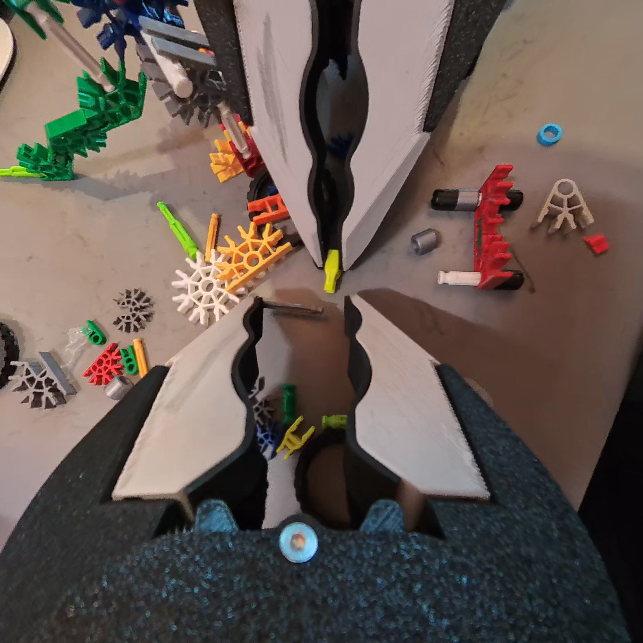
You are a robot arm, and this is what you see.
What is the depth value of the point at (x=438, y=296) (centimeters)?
Roughly 15.7cm

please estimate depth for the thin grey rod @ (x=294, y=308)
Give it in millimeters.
Roughly 156mm

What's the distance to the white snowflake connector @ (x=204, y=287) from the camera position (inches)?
Roughly 6.4in

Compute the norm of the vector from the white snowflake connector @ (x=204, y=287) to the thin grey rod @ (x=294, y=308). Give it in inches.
Roughly 1.9in

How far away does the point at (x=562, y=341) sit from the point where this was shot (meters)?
Roughly 0.150m

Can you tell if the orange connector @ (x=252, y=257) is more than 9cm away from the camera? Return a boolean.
True

